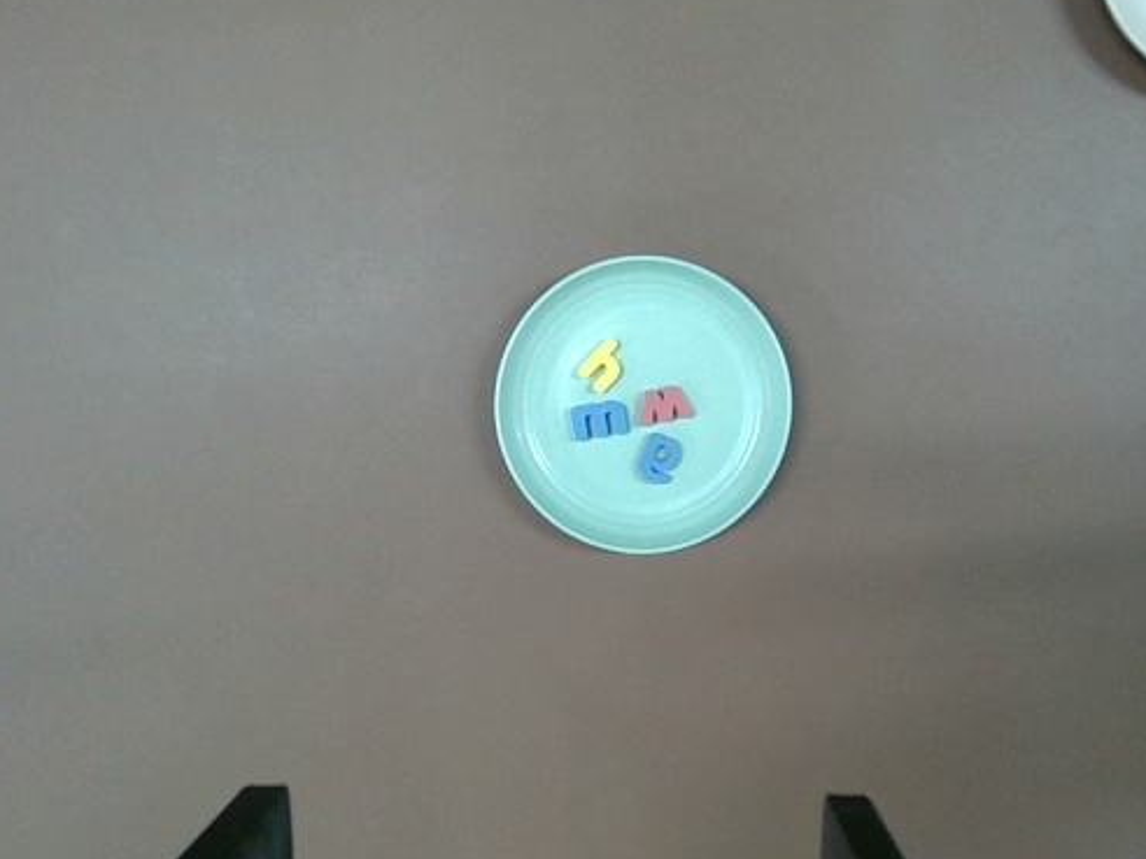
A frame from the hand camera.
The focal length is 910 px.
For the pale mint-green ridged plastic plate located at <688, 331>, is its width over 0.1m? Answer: yes
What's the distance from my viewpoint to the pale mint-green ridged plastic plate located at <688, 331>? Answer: about 0.621m
